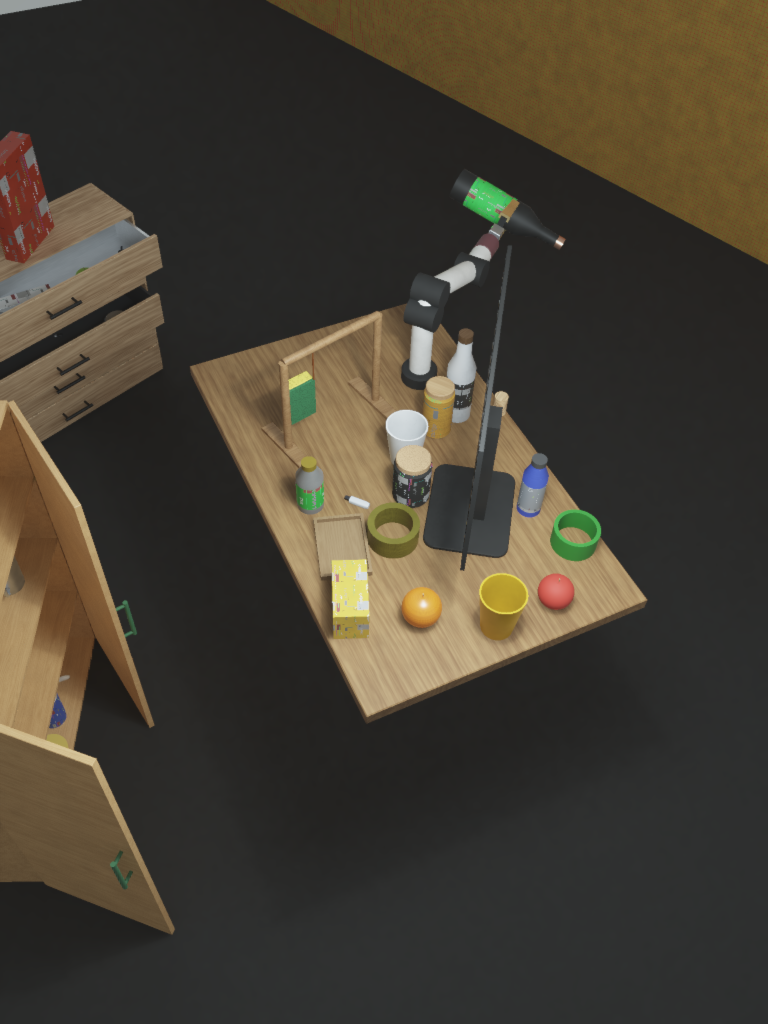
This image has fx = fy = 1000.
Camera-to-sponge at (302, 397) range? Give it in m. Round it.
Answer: 2.0
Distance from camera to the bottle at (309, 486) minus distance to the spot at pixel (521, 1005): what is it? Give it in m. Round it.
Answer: -0.3
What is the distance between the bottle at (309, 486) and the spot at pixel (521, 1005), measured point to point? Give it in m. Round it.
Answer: 1.3
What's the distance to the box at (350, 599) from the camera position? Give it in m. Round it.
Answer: 1.8
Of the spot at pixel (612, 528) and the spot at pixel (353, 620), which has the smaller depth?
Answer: spot at pixel (353, 620)
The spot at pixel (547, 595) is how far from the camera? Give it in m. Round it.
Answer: 1.9
